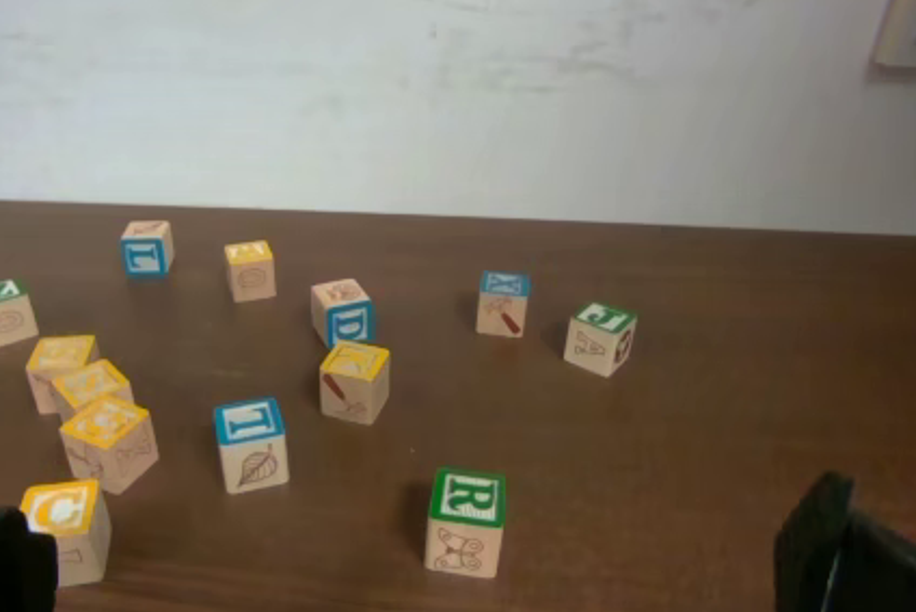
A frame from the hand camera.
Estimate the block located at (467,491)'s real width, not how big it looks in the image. 2.8 cm
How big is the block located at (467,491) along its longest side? 4.2 cm
